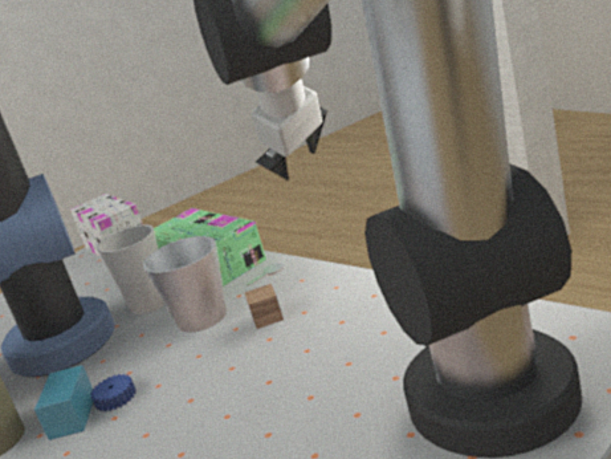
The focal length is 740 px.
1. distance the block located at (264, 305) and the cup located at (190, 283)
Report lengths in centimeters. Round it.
9 centimeters.
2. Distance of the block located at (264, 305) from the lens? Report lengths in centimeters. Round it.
86 centimeters.
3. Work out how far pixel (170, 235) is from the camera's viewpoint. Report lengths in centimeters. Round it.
105 centimeters.
